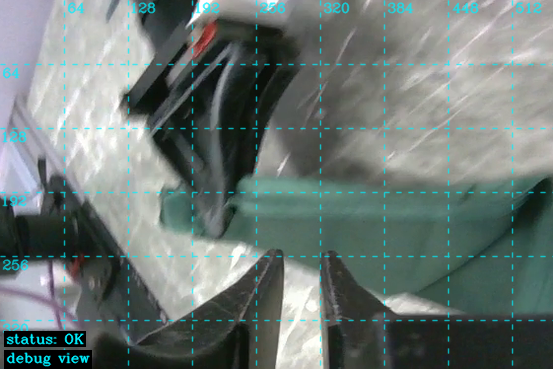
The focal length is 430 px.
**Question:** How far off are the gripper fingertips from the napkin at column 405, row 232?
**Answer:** About 12.0 cm straight-line.

